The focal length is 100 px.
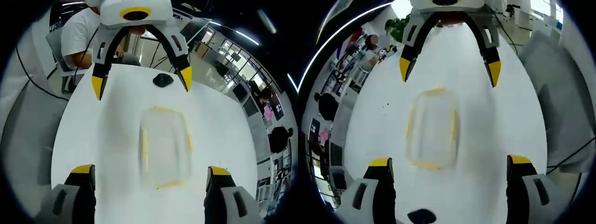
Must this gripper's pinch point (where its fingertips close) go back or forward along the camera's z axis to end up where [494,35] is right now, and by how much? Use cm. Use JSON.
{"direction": "back", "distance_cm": 2.8}

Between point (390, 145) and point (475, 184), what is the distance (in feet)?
1.012

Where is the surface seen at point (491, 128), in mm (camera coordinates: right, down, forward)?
(109, 42, 239)

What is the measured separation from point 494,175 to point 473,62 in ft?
1.276

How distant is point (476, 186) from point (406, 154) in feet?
0.745

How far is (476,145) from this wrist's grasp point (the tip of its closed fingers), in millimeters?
134

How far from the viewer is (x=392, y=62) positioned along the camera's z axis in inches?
22.98

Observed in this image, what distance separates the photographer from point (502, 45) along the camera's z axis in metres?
0.358

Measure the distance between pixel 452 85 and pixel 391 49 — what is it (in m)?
0.822

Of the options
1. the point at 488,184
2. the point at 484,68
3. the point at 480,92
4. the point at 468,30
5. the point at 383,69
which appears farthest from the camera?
the point at 383,69

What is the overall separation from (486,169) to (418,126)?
0.235m

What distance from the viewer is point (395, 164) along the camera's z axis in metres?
0.267

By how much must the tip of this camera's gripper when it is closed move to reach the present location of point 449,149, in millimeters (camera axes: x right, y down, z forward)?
(1, 46, 124)

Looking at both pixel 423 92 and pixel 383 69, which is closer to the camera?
pixel 423 92

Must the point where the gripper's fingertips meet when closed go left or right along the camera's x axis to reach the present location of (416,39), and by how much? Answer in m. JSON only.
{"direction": "left", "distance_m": 0.048}

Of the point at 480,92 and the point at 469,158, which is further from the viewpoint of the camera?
the point at 480,92

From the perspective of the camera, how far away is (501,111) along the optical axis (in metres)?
0.249

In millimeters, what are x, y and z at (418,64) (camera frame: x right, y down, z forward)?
(-159, -243, 445)

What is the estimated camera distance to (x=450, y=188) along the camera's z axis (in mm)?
203

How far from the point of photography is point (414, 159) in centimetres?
26.0

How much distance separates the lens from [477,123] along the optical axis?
10.03 inches

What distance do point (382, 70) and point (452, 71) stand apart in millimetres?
606

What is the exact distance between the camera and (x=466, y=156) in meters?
0.230

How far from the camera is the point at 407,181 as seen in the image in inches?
9.25

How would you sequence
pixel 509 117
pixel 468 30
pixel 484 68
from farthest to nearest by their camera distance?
pixel 468 30, pixel 484 68, pixel 509 117

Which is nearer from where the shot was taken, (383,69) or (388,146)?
(388,146)

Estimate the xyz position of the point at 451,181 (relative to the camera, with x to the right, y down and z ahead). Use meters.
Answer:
(0.005, 0.179, 0.210)
